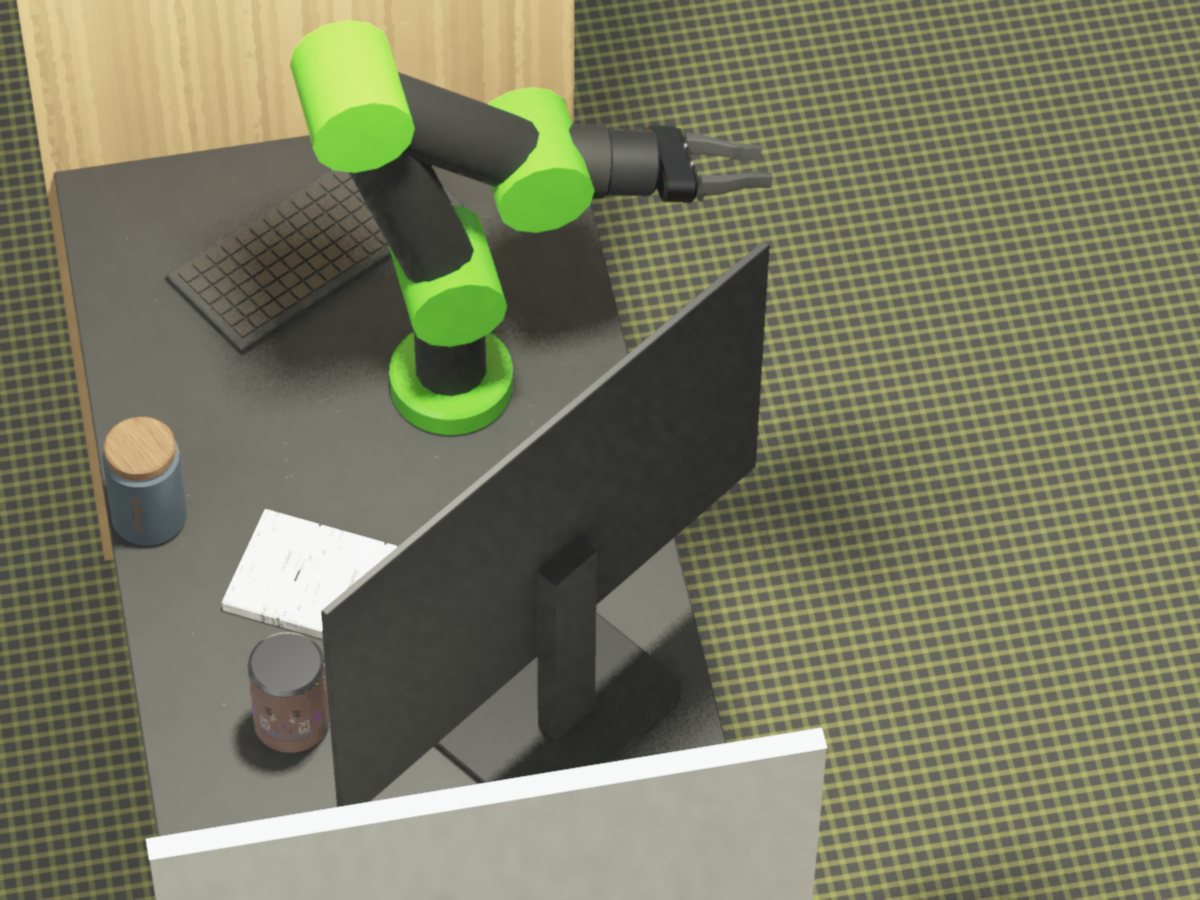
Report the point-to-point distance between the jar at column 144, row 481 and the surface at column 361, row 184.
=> 0.38 meters
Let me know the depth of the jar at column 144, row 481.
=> 4.17 meters
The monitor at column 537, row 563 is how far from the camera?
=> 3.91 meters
